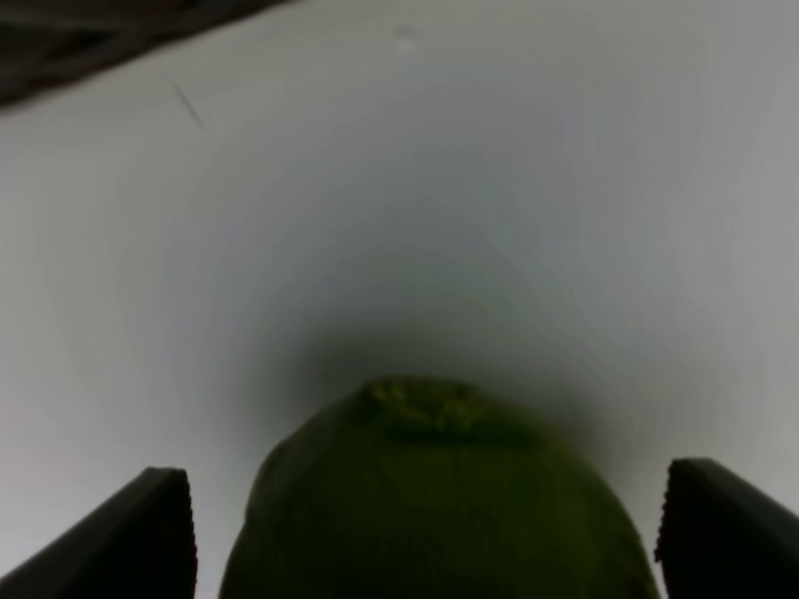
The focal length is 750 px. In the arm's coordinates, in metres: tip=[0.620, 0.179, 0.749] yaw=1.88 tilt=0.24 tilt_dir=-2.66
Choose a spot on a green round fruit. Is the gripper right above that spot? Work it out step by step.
Green round fruit: pixel (431, 501)
Where the gripper would land: (427, 489)
Error right in the picture ≈ 0.001 m
Error up in the picture ≈ 0.007 m
Picture right, in the arm's axes = (cos(yaw), sin(yaw)) = (cos(1.88), sin(1.88)) = (-0.304, 0.953)
Picture up, in the arm's axes = (-sin(yaw), cos(yaw)) = (-0.953, -0.304)
Move = error right × picture right + error up × picture up = 0.001 × (-0.304, 0.953) + 0.007 × (-0.953, -0.304) = (-0.007, -0.001) m
Target = tip + move = (0.620, 0.179) + (-0.007, -0.001) = (0.613, 0.178) m
Length of the move = √((-0.007)² + (-0.001)²) = 0.007 m
Lined up (within 0.02 m)? 0.007 < 0.02, so yes
